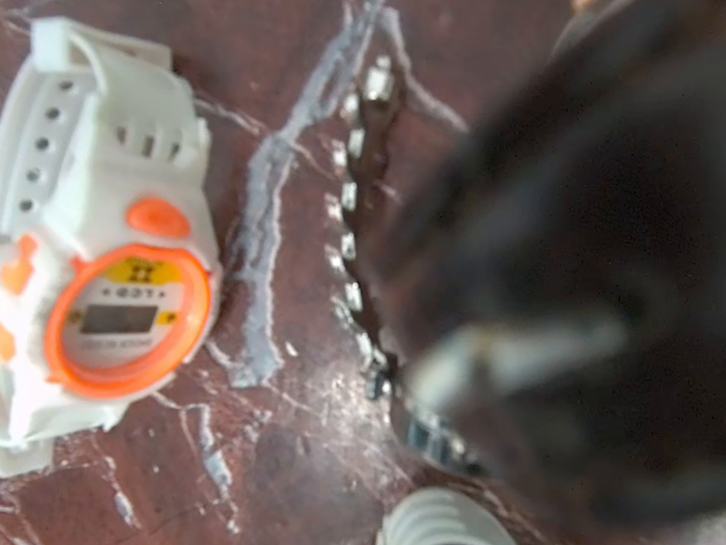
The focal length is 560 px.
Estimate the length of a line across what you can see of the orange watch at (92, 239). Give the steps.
Real span ≈ 6.2 cm
Opposite edges: (84, 24), (99, 428)
Span in pixels = √((99 - 84)² + (428 - 24)²) = 404 px
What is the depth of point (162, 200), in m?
0.081
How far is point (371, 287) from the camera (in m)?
0.085
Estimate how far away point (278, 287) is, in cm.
9.7
